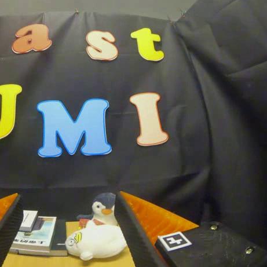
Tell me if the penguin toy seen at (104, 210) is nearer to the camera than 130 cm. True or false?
true

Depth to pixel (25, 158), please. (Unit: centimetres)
79.2

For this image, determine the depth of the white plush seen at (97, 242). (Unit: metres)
0.469

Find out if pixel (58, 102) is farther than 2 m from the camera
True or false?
false

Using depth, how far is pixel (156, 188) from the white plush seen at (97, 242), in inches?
19.9

